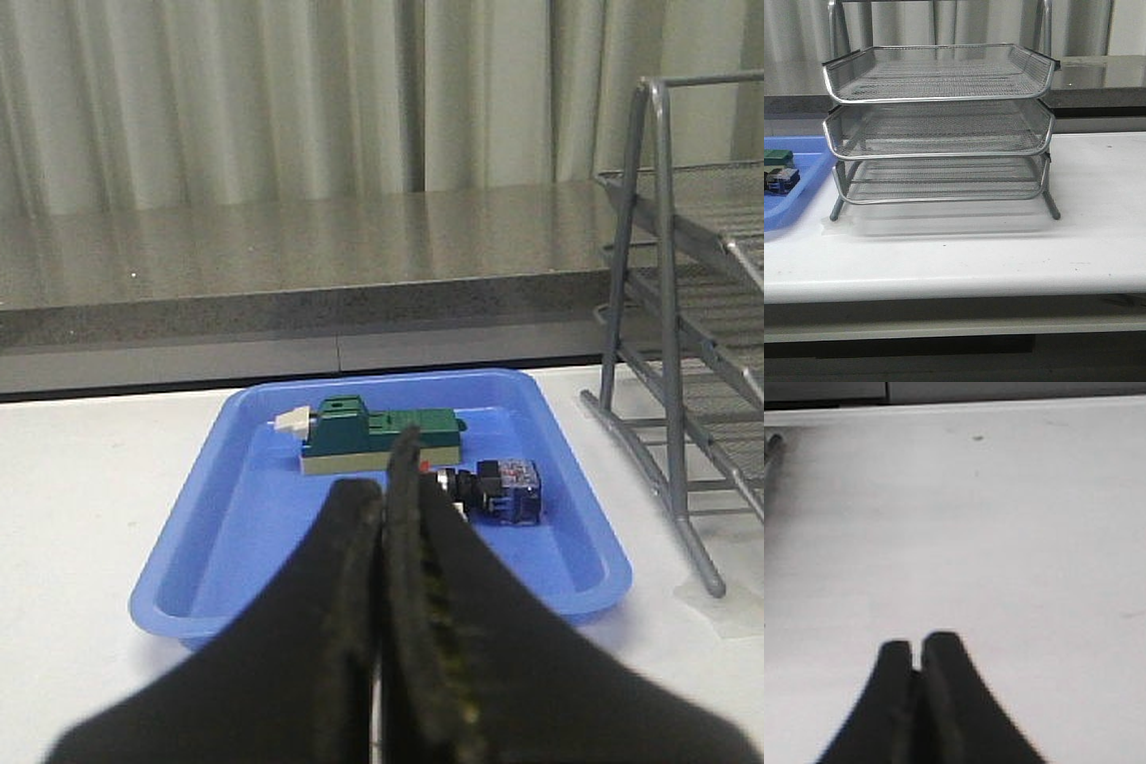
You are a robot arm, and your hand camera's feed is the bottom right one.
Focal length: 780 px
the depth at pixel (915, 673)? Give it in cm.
10.2 cm

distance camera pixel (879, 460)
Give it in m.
0.636 m

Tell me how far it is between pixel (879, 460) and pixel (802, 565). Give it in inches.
6.5 in

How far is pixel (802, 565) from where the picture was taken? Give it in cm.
50.2 cm

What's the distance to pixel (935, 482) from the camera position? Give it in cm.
59.9 cm

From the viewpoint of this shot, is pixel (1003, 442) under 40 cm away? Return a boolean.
False

